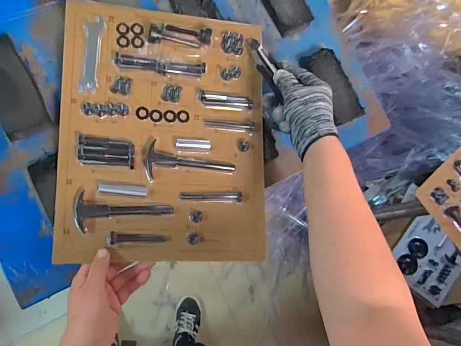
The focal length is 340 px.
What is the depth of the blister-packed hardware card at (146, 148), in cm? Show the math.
Endpoints: (158, 12), (158, 261)
Actual size ≈ 38.0 cm
Apparent size = 261 − 12 = 249 px
Depth = focal length × actual size ÷ apparent size = 340 × 38.0 ÷ 249 = 51.9 cm
